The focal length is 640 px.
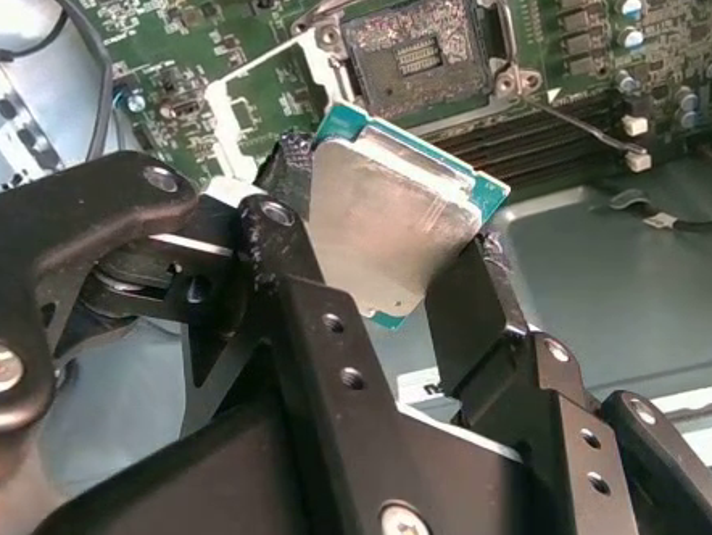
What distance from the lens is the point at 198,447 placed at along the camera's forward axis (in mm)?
68

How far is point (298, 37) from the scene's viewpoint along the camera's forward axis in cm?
26.8

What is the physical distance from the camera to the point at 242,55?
290 mm

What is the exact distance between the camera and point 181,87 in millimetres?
298

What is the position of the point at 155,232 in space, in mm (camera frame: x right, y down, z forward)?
(-32, -5, 100)

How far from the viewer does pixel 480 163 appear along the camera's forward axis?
1.056 ft

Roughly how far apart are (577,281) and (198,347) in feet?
0.710

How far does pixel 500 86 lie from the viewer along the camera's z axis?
0.960 ft

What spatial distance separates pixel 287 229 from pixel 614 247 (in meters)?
0.226

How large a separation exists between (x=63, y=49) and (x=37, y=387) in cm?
28.5

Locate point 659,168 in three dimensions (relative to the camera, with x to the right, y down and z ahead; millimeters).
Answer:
(153, -50, 324)

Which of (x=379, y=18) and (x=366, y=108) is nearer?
(x=379, y=18)

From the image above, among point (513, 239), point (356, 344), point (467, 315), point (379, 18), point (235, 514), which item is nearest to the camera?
point (235, 514)

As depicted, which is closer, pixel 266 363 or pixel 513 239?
pixel 266 363

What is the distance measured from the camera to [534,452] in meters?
0.094

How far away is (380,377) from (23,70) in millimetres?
299

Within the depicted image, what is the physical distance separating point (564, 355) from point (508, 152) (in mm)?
217

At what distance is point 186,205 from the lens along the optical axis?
0.341ft

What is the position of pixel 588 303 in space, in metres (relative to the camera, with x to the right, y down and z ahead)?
(0.099, 0.015, 0.274)

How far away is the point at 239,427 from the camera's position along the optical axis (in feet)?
0.239

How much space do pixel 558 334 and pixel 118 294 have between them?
0.669 ft

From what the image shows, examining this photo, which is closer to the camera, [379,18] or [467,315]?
[467,315]

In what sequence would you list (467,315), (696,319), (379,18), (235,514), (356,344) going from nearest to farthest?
(235,514)
(356,344)
(467,315)
(696,319)
(379,18)
